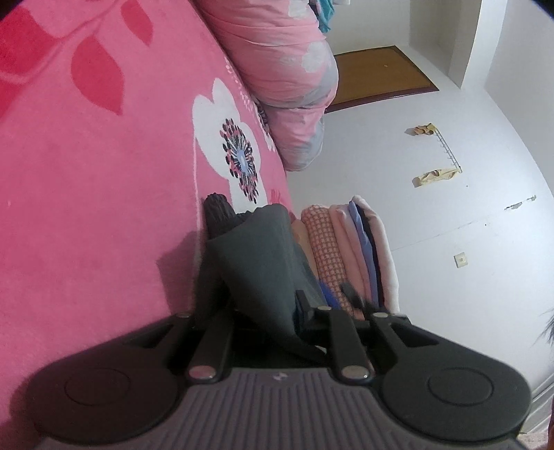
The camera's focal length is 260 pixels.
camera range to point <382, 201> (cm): 157.8
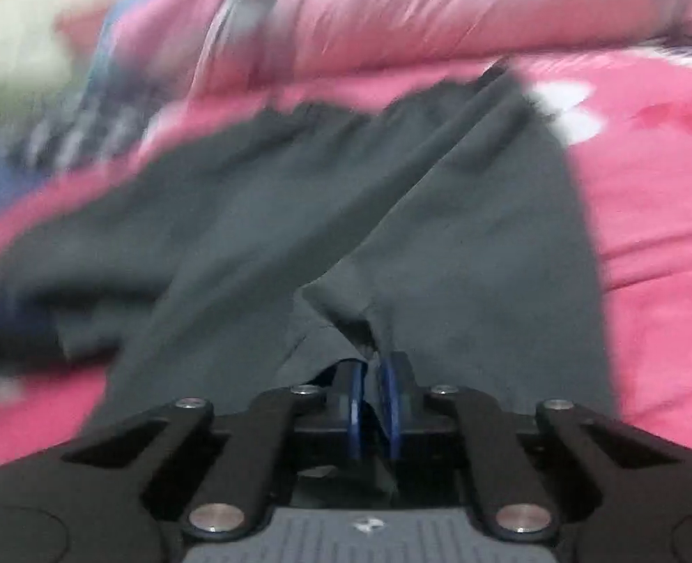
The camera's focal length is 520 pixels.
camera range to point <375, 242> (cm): 25.8
